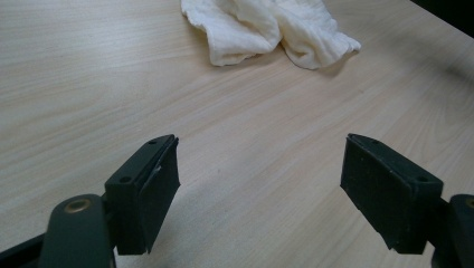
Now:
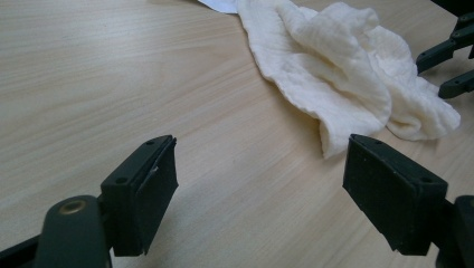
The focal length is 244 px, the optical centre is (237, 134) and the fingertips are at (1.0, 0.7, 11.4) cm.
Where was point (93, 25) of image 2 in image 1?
[78, 35]
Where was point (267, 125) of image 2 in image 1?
[253, 133]
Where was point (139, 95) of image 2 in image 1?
[123, 105]
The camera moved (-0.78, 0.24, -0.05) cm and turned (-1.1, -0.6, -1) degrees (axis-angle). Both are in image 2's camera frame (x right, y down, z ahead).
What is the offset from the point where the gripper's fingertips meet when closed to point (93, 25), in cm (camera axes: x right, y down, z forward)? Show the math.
Same point in image 1: (78, 35)
Lens distortion: small
Without the rotation = (78, 35) rotated by (1.1, 0.6, 1) degrees = (82, 27)
Shift in x = 82 - 93 = -11 px
Pixels from centre = 82 - 237 = -155 px
Depth = (focal length · move right - pixels from centre · move ahead) / shift = (244 · (-0.78) - (-155) · (-0.05)) / (-11) = (-190.32 - 7.75) / (-11) = -198.07 / (-11) = 18.0 cm
Right of the camera ≈ -10.8 cm
Down from the camera ≈ -8.2 cm
From the fingertips = (right, down, depth) - fingertips = (-10.8, -8.2, 18.0) - (1.0, 0.7, 11.4) = (-11.8, -8.9, 6.6) cm
Between the fingers? no
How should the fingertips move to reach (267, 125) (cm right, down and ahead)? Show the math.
Same point in image 1: (253, 133)
Lens distortion: small
Without the rotation = (253, 133) rotated by (1.1, 0.6, 1) degrees = (256, 129)
Shift in x = 256 - 267 = -11 px
Pixels from centre = 256 - 237 = 19 px
Depth = (focal length · move right - pixels from centre · move ahead) / shift = (244 · (-0.78) - 19 · (-0.05)) / (-11) = (-190.32 - (-0.95)) / (-11) = -189.37 / (-11) = 17.2 cm
Right of the camera = (x - centre x) · depth / focal length = (267 - 237) · 17.2 / 244 = 2.1 cm
Down from the camera = (y - centre y) · depth / focal length = (125 - 134) · 17.2 / 244 = -0.6 cm
From the fingertips = (right, down, depth) - fingertips = (2.1, -0.6, 17.2) - (1.0, 0.7, 11.4) = (1.1, -1.3, 5.8) cm
Between the fingers? no
